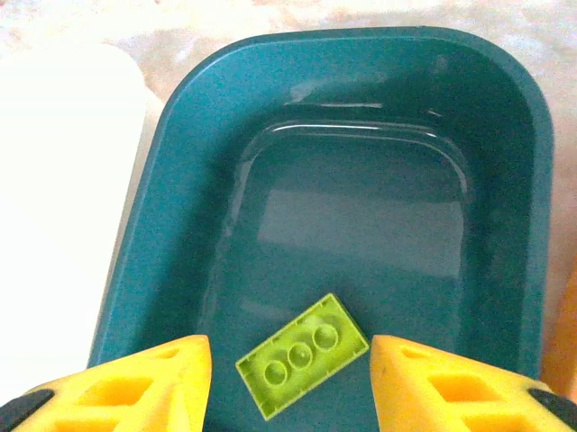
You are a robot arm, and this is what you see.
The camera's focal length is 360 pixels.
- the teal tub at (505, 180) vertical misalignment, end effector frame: 2.5 cm up
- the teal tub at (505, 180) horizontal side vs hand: Right
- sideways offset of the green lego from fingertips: 0.6 cm to the right
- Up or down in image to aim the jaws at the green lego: Down
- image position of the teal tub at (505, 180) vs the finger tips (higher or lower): Higher
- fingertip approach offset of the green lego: 5.6 cm
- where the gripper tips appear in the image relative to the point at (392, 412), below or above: Above
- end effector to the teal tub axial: 6.5 cm
